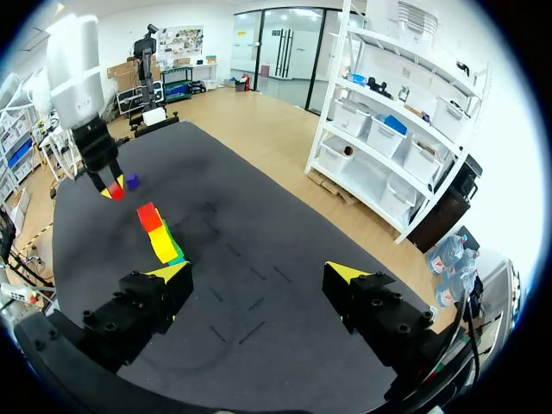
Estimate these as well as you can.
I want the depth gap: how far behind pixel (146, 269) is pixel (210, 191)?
About 6.4 inches.
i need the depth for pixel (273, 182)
About 19.6 inches.
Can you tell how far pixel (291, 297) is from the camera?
About 11.6 inches.
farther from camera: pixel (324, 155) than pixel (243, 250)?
Yes.
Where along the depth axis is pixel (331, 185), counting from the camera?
About 62.4 inches.
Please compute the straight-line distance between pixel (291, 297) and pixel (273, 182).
About 11.9 inches.
